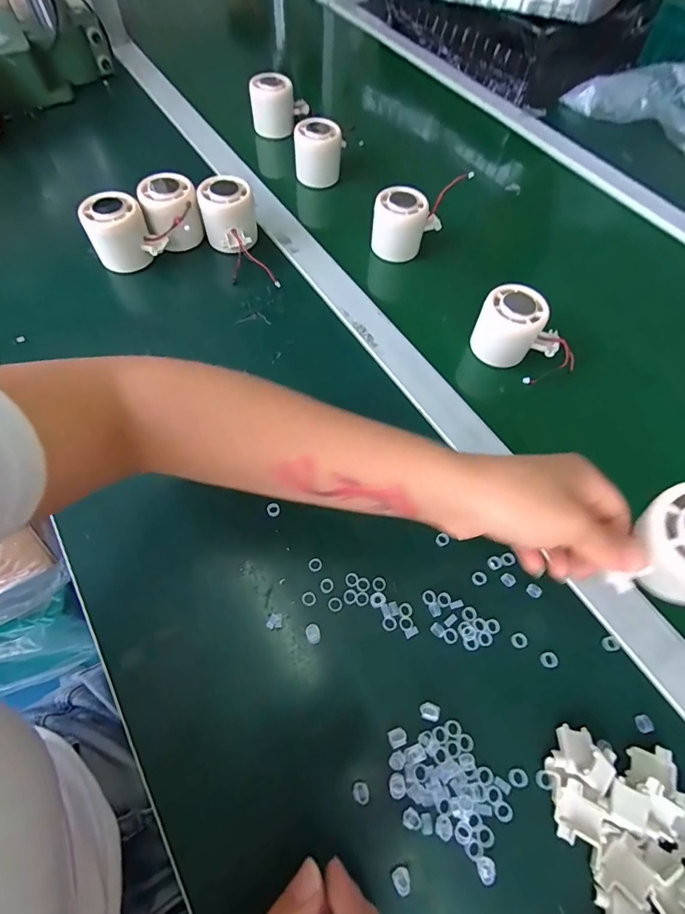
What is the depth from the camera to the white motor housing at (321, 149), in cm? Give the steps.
Edges: (318, 117), (318, 189)
Real span across the line of sight ≈ 8.8 cm
Span in pixels = 189 - 117 = 72 px
Focal length ≈ 430 px
Distance from the camera = focal length × real span / span in pixels = 430 × 8.8 / 72 = 52.6 cm
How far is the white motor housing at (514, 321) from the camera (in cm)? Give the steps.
Edges: (469, 338), (560, 338)
Real span across the line of sight ≈ 8.4 cm
Span in pixels = 560 - 469 = 91 px
Distance from the camera = focal length × real span / span in pixels = 430 × 8.4 / 91 = 39.7 cm
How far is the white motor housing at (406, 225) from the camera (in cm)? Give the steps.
Edges: (402, 185), (402, 263)
Real span across the line of sight ≈ 8.5 cm
Span in pixels = 263 - 185 = 78 px
Distance from the camera = focal length × real span / span in pixels = 430 × 8.5 / 78 = 46.9 cm
